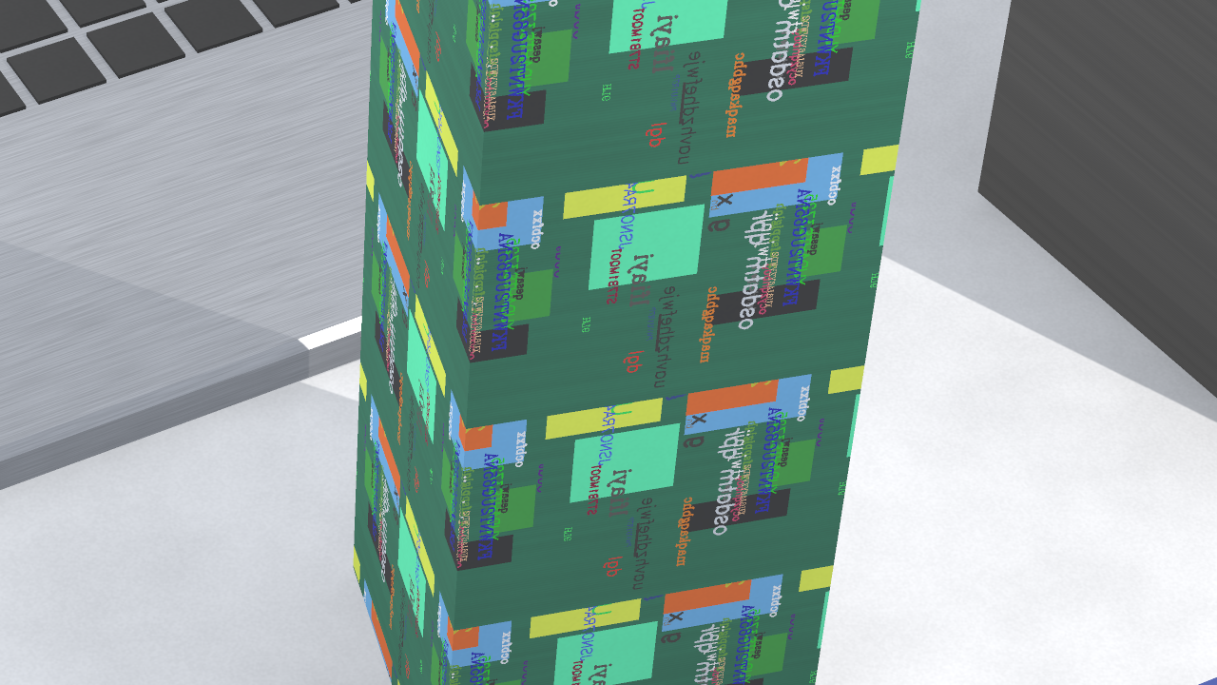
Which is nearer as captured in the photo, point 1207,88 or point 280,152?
point 1207,88

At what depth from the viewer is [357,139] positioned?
872mm

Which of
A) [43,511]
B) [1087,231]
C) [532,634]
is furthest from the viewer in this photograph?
[1087,231]

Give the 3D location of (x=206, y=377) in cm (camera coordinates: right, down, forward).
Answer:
(-8.1, 0.7, 81.8)

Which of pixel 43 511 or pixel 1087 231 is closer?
pixel 43 511

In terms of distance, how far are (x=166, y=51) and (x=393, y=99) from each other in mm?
202

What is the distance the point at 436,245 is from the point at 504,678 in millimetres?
90

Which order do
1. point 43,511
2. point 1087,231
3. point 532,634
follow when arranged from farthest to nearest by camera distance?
point 1087,231 → point 43,511 → point 532,634

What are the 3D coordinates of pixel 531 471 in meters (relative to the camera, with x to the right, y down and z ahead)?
(-0.013, 0.022, 0.689)

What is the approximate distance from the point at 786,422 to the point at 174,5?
9.89 inches

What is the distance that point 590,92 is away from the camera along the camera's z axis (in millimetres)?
632

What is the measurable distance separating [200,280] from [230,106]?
55 mm

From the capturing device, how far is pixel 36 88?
875 millimetres

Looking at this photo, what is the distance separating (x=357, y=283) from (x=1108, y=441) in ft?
0.519

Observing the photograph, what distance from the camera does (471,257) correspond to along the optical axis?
654mm

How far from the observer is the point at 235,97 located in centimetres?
87.9

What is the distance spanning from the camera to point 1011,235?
88.2cm

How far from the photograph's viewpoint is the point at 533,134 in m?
0.635

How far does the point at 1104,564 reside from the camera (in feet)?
2.668

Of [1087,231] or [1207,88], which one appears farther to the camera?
[1087,231]

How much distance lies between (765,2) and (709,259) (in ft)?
0.176

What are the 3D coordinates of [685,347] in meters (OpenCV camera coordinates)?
(0.013, 0.001, 0.679)

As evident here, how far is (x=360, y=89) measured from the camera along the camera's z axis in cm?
88.3
